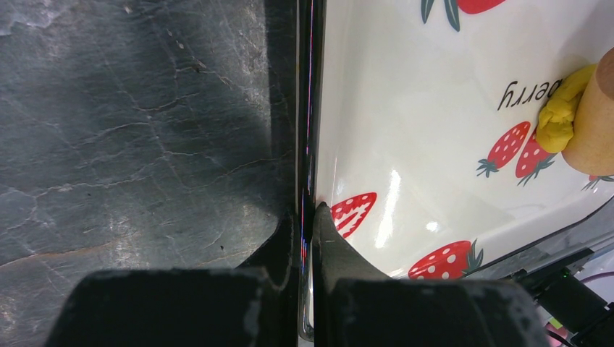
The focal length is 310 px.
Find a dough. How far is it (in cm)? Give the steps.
Location: (556, 119)
Opposite edges: (547, 151), (573, 72)
Size in the image = √((573 - 547)² + (151 - 72)²) = 83 px
Actual size ≈ 4.9 cm
Depth = focal length · actual size / size in the image = 310 · 4.9 / 83 = 18.3 cm
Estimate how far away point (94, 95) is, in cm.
8.9
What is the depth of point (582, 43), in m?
0.17
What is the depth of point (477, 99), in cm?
16.1
